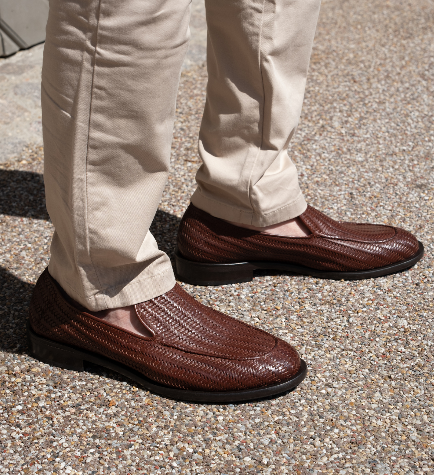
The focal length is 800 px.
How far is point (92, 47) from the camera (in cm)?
66.6
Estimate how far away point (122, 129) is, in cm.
70.3
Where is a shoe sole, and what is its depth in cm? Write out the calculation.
Location: (84, 355)
Edges: (29, 348), (293, 388)
Size in the image = √((293 - 29)² + (388 - 348)²) = 267 px
Actual size ≈ 27.4 cm
Depth = focal length × actual size / size in the image = 800 × 27.4 / 267 = 82.1 cm
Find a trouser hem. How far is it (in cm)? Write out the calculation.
Location: (125, 291)
Edges: (71, 297), (175, 282)
Size in the image = √((175 - 71)² + (297 - 282)²) = 105 px
Actual size ≈ 10.5 cm
Depth = focal length × actual size / size in the image = 800 × 10.5 / 105 = 80.0 cm
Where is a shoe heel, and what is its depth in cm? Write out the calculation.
Location: (212, 272)
Edges: (176, 268), (253, 276)
Size in the image = √((253 - 176)² + (276 - 268)²) = 77 px
Actual size ≈ 9.3 cm
Depth = focal length × actual size / size in the image = 800 × 9.3 / 77 = 96.6 cm
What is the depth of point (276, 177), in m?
0.93
